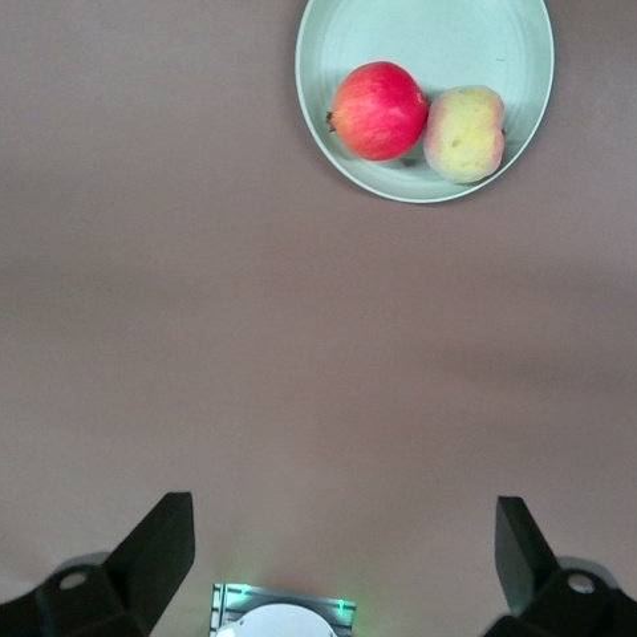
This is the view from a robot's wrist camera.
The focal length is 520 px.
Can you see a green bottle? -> No
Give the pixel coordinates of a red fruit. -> (x=380, y=110)
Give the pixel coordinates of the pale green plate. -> (x=434, y=36)
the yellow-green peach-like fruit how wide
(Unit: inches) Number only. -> 2.6
